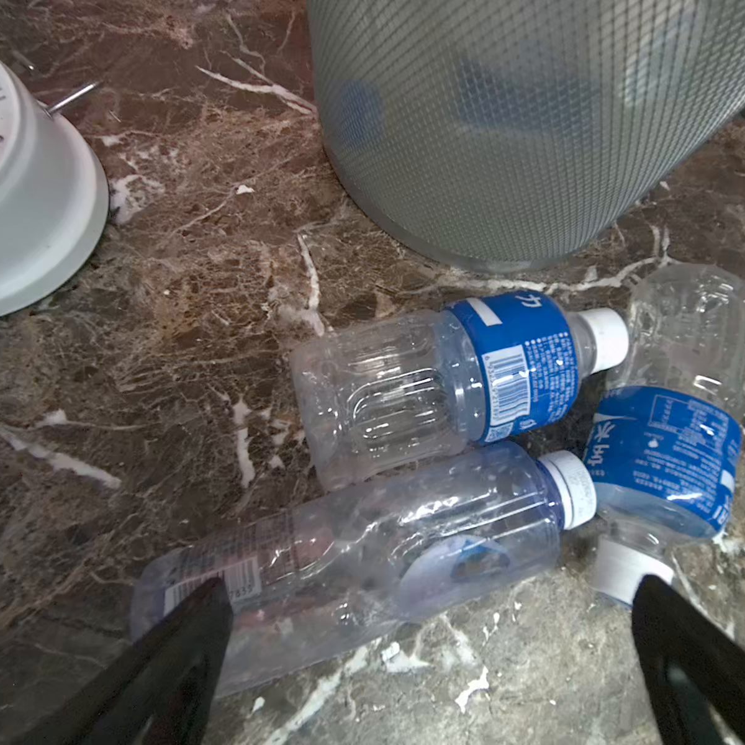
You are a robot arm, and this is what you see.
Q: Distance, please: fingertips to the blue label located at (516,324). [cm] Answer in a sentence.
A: The blue label located at (516,324) is located 11.4 centimetres from the end effector's fingertips.
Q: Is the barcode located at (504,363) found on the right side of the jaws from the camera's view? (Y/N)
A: Y.
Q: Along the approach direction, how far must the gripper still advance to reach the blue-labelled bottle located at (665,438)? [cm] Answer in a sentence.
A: In the pointing direction, the distance still to close between the jaws and the blue-labelled bottle located at (665,438) is 8.5 centimetres.
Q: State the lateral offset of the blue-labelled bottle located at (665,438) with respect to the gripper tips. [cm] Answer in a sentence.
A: The left/right displacement of the blue-labelled bottle located at (665,438) relative to the tool tip is 10.5 centimetres right.
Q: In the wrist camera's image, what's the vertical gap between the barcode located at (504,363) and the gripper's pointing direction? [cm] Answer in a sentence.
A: For the arm to point straight at the barcode located at (504,363), its up/down shift in the gripper's own frame is 0.8 centimetres up.
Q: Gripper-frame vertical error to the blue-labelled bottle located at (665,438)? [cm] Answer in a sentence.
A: The up/down offset of the blue-labelled bottle located at (665,438) from the tool axis, in the gripper frame, is 2.3 centimetres down.
